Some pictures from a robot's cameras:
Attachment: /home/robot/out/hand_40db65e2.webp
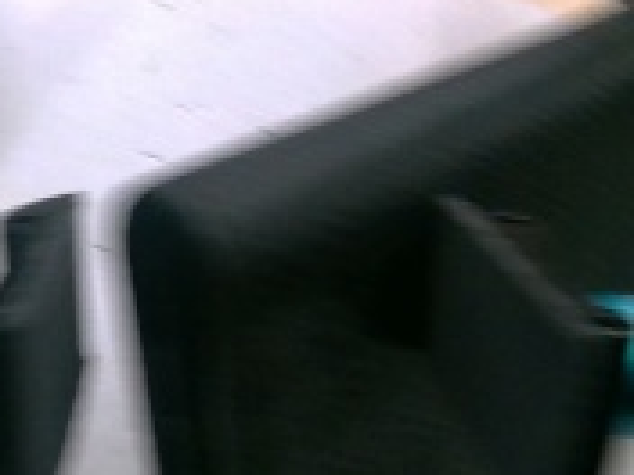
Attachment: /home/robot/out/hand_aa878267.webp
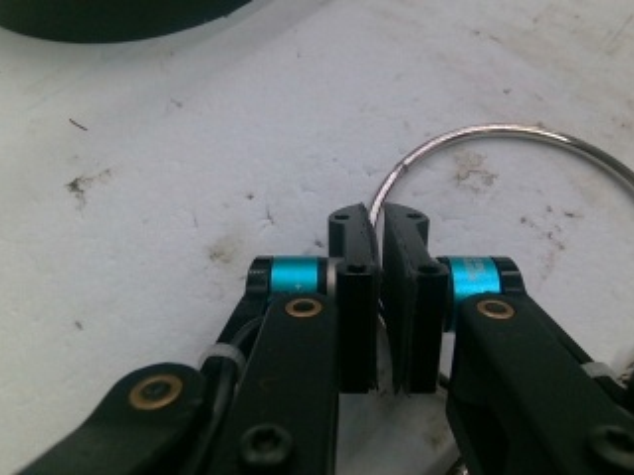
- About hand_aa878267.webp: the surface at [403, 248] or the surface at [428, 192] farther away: surface at [428, 192]
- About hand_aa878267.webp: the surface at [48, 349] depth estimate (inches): 4.2
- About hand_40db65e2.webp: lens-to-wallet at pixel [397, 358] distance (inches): 3.9
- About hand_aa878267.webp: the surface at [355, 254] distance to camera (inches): 3.2
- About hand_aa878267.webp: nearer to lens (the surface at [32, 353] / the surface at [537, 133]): surface at [32, 353]
